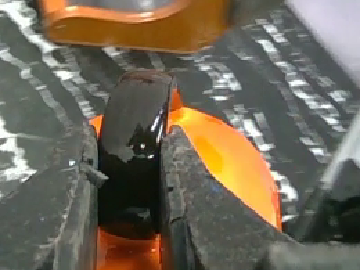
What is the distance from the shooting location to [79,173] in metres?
0.106

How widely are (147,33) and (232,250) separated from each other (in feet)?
1.611

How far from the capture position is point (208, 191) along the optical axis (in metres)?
0.099

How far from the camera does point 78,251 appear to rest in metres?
0.079

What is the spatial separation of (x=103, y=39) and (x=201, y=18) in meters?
0.095

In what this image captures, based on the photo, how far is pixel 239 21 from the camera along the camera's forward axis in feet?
0.554

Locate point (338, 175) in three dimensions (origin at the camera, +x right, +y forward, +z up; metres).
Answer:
(0.174, 0.685, -0.042)

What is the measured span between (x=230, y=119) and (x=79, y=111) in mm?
181

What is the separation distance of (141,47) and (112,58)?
3.9 cm

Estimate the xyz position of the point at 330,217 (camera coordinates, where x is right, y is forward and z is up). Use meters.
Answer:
(0.147, 0.617, -0.080)

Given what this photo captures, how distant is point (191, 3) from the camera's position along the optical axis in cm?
52.7

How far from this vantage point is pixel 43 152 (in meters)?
0.455

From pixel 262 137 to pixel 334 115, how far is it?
15.6 cm

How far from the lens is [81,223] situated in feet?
0.291

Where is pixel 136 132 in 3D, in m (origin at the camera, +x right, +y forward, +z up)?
(-0.010, 0.135, 0.001)

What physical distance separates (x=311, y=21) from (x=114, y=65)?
0.386m

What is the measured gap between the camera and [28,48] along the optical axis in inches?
19.25

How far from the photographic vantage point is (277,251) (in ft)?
0.118
